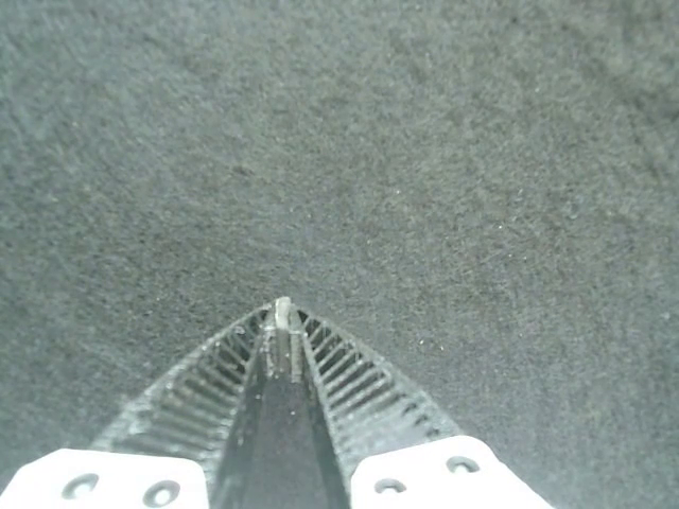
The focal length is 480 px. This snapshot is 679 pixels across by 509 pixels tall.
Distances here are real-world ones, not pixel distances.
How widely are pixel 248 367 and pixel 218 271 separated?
0.061 metres

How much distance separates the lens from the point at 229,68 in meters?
0.168

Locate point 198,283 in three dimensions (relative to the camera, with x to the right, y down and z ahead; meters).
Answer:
(-0.048, 0.011, 0.161)

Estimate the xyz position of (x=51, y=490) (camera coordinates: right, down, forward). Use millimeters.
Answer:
(-42, 35, 70)

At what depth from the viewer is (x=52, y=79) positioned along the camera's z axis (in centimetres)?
16.7

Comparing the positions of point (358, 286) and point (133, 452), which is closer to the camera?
point (133, 452)

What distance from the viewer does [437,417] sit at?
93 millimetres

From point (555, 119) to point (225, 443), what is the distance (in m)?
0.152

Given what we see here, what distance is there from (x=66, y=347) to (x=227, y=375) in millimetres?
86

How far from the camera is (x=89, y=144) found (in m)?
0.165

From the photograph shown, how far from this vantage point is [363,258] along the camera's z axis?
0.165 m

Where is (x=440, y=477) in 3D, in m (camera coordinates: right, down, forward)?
(0.016, 0.036, 0.076)

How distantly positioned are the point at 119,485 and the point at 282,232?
0.103 metres

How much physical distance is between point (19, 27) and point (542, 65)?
18.7cm

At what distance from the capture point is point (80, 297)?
0.159 metres

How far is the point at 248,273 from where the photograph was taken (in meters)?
0.162

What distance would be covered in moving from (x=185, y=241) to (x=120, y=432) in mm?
86

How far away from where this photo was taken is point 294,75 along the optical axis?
16.9 centimetres

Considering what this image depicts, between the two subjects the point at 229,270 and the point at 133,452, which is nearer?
the point at 133,452

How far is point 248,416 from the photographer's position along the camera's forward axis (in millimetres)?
101

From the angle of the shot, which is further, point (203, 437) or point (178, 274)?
point (178, 274)
